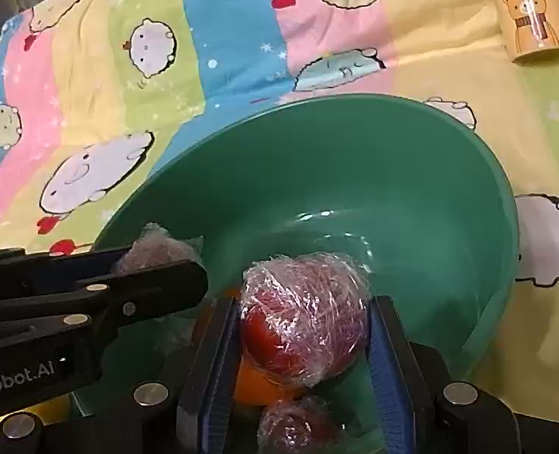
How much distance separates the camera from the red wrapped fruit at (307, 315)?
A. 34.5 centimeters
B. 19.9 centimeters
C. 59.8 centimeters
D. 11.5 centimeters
D
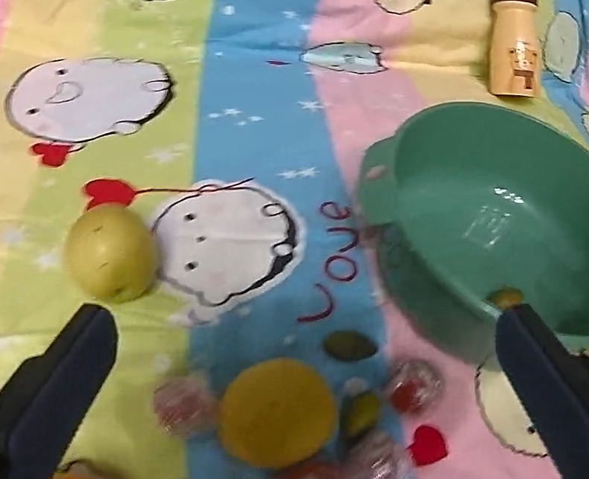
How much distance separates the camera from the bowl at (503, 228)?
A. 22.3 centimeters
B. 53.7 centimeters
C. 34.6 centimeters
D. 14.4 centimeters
C
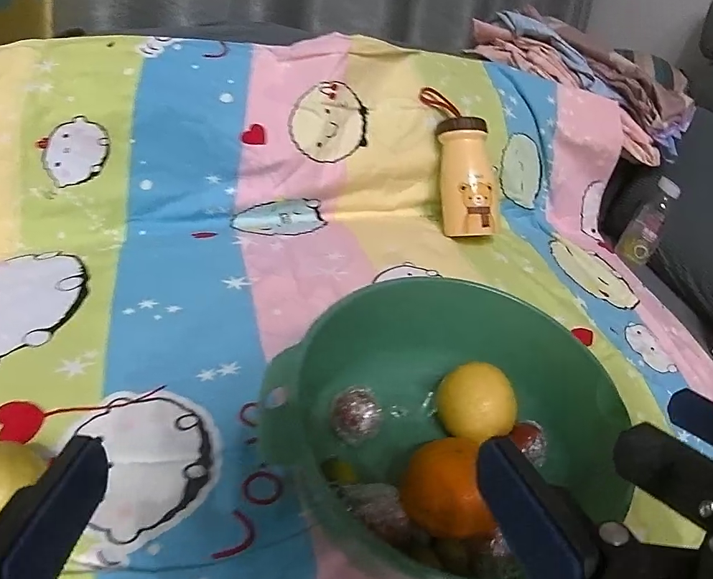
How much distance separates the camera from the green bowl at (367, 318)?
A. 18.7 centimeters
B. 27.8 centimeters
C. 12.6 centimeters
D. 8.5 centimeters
B
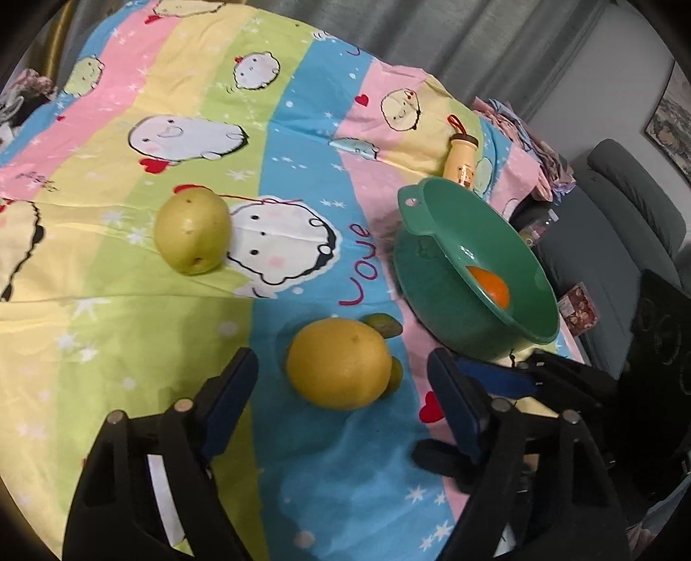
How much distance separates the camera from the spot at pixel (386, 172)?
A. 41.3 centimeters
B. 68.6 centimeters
A
